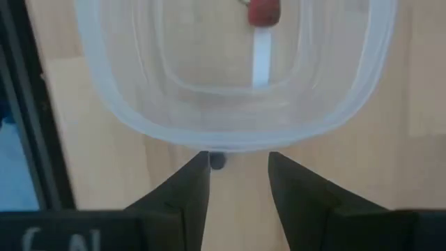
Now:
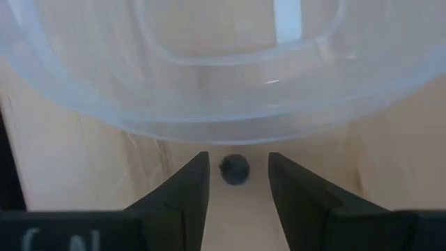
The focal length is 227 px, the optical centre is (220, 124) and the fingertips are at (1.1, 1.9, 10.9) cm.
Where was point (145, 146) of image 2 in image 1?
[159, 141]
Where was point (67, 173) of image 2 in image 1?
[101, 158]
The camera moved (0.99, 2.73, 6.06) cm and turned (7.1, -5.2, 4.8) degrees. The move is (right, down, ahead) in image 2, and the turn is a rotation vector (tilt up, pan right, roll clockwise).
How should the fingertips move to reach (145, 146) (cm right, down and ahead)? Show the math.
Same point in image 1: (159, 141)
Lens distortion: small
With the camera's turn undone = (159, 141) rotated by (-7.1, 5.2, -4.8) degrees = (183, 173)
Parallax in x = 183 - 145 = 38 px
Pixels from centre = 183 - 220 = -37 px
Depth = (focal length × move right - pixels from centre × move ahead) / parallax = (227 × 0.99 - (-37) × 6.06) / 38 = (224.73 - (-224.22)) / 38 = 448.95 / 38 = 11.8 cm
Right of the camera = (x - centre x) × depth / focal length = (145 - 220) × 11.8 / 227 = -3.9 cm
Down from the camera = (y - centre y) × depth / focal length = (146 - 124) × 11.8 / 227 = 1.1 cm
Offset = (right, down, depth) - fingertips = (-3.9, 1.1, 11.8) - (1.1, 1.9, 10.9) = (-5.0, -0.8, 0.9) cm
Would closing now pinch that exact spot? maybe
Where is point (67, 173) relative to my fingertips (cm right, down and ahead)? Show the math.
Same point in image 1: (101, 158)
Lens distortion: small
With the camera's turn undone = (101, 158) rotated by (-7.1, 5.2, -4.8) degrees = (127, 194)
Parallax in x = 127 - 67 = 60 px
Pixels from centre = 127 - 220 = -93 px
Depth = (focal length × move right - pixels from centre × move ahead) / parallax = (227 × 0.99 - (-93) × 6.06) / 60 = (224.73 - (-563.58)) / 60 = 788.31 / 60 = 13.1 cm
Right of the camera = (x - centre x) × depth / focal length = (67 - 220) × 13.1 / 227 = -8.8 cm
Down from the camera = (y - centre y) × depth / focal length = (173 - 124) × 13.1 / 227 = 2.8 cm
Offset = (right, down, depth) - fingertips = (-8.8, 2.8, 13.1) - (1.1, 1.9, 10.9) = (-9.9, 0.9, 2.2) cm
Would closing now pinch that exact spot? no
